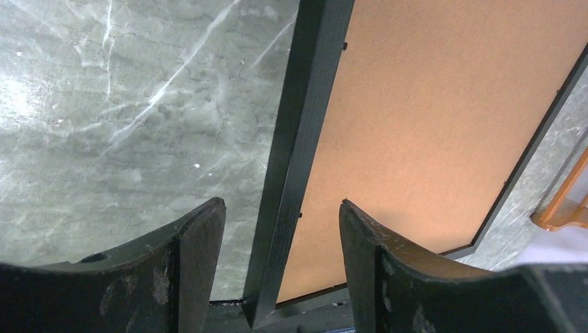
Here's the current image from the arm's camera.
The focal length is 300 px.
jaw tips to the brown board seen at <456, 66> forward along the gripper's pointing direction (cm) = 12.5
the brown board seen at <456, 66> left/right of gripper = right
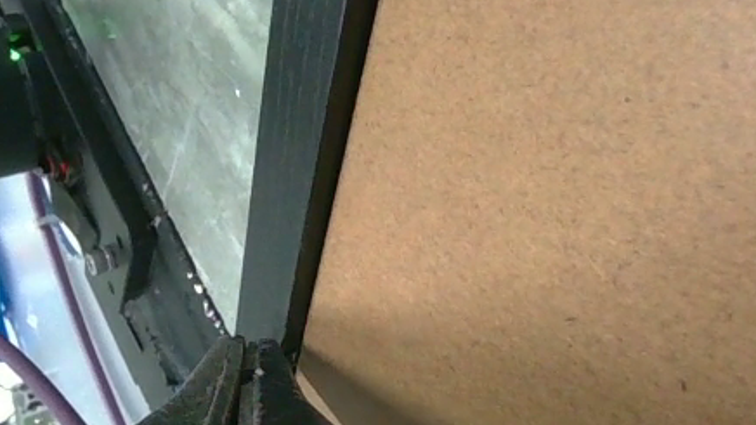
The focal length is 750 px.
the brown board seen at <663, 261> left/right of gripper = right
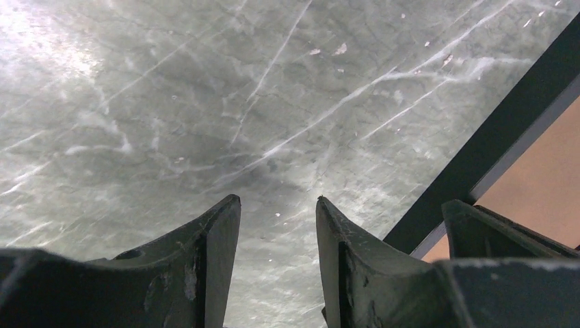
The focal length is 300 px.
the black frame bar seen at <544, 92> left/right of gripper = right
